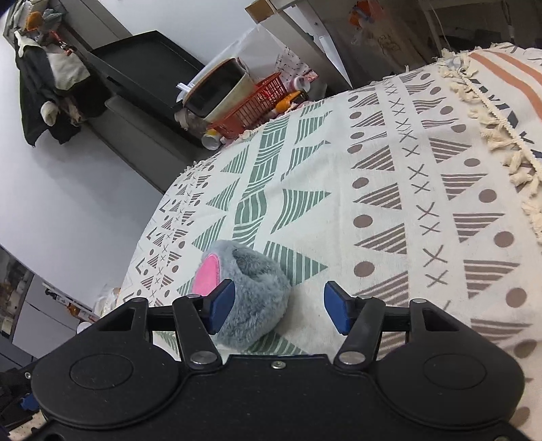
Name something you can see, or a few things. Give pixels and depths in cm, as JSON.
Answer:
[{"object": "patterned woven cloth", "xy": [390, 210], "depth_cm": 21.3}]

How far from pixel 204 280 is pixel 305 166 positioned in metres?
0.190

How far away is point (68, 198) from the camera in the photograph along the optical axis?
3.454 feet

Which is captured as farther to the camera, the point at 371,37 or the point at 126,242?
the point at 126,242

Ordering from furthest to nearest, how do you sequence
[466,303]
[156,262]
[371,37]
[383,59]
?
[383,59] > [371,37] > [156,262] > [466,303]

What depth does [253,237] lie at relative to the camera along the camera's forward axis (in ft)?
1.005

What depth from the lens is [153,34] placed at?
0.685m

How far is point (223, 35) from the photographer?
71.0cm

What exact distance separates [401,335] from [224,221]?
29.0 centimetres

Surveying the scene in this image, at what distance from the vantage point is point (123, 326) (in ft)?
0.240

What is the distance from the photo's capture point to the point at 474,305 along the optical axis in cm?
12.5

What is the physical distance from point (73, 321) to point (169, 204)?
2.253 meters

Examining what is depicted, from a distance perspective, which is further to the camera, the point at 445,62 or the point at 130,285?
the point at 130,285

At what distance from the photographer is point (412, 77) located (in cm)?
29.3

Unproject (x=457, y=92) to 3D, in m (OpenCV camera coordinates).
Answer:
(0.222, -0.162, 0.224)

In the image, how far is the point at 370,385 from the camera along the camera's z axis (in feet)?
0.150

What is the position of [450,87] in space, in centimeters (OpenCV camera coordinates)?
(22.2, -17.5, 23.5)

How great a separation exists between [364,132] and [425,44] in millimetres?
515
